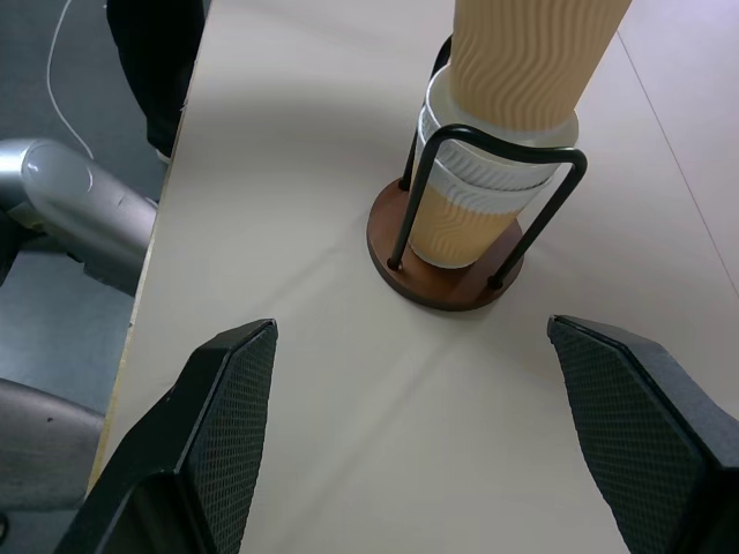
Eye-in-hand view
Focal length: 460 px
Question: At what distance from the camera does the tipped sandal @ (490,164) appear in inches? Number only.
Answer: Not in the image.

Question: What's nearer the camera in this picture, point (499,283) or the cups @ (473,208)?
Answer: cups @ (473,208)

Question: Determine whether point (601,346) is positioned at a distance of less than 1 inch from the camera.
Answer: No.

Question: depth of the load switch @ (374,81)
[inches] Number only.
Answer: Load switch not found.

